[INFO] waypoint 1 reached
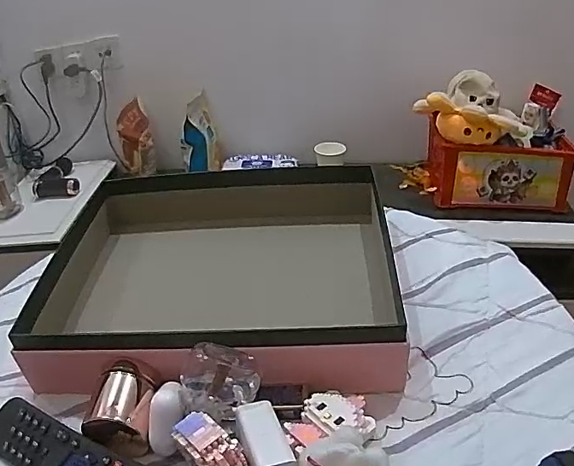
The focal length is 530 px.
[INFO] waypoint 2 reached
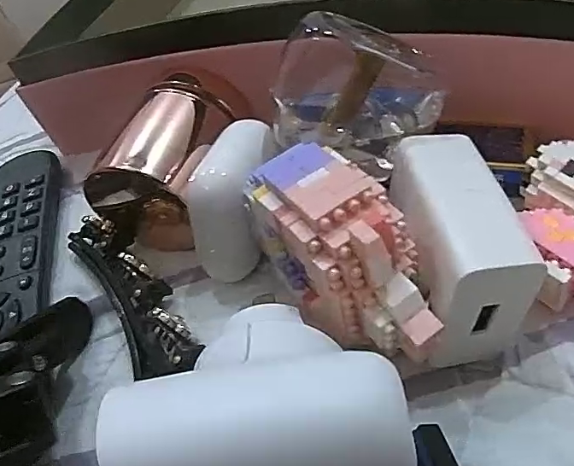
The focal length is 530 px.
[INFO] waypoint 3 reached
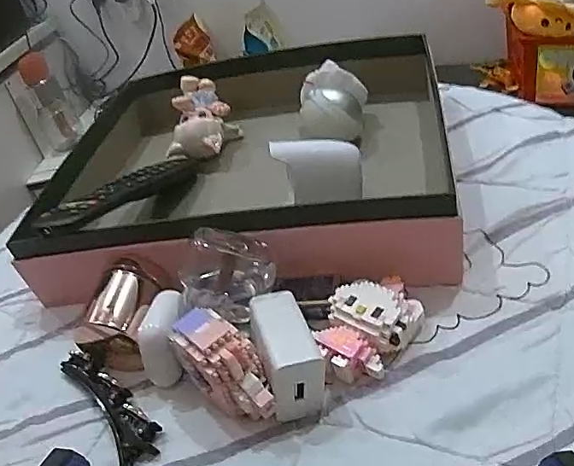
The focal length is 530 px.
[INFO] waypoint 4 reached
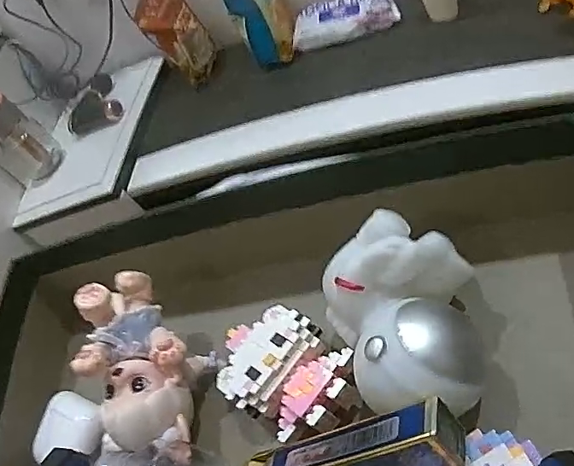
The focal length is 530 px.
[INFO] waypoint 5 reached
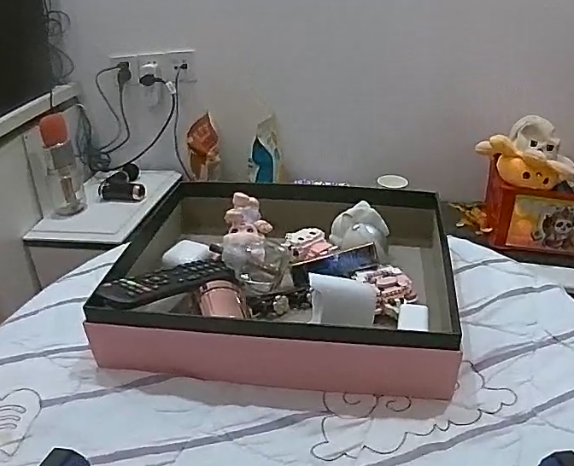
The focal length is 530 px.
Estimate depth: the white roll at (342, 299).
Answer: 0.394 metres
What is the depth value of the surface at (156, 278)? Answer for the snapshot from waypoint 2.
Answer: 0.174 metres
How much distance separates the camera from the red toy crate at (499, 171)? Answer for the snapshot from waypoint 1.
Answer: 1.097 metres
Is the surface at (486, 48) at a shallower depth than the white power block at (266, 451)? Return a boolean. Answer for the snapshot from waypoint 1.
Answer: false
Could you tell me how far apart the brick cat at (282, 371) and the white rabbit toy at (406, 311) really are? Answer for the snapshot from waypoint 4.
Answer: 0.055 metres
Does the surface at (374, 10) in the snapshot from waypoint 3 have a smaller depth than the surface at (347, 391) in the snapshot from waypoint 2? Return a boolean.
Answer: false
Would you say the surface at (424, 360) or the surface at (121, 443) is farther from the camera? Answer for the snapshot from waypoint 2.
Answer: the surface at (424, 360)
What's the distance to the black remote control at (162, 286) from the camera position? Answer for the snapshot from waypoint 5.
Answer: 0.411 metres
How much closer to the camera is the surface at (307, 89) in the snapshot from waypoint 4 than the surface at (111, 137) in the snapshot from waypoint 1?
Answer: 0.520 metres
